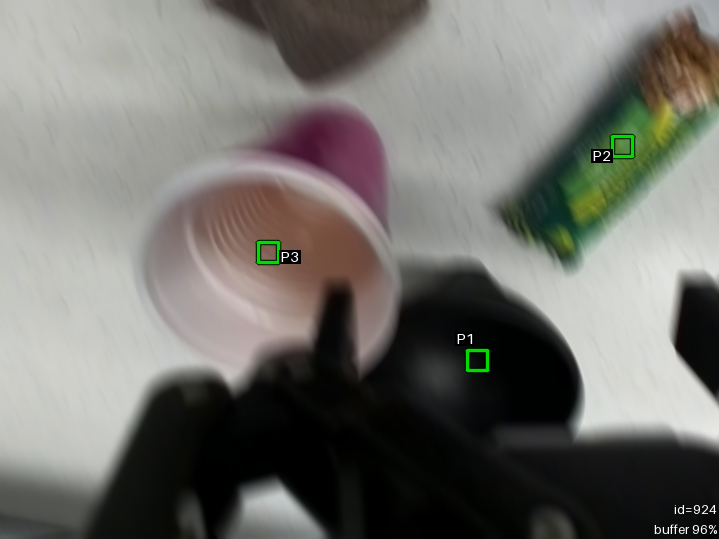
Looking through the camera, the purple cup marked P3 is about 10.0 in away.
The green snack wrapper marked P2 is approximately 1.6 in in width.
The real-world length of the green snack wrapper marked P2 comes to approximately 5.0 in.
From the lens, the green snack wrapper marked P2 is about 10.8 in away.
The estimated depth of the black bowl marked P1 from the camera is 13.4 in.
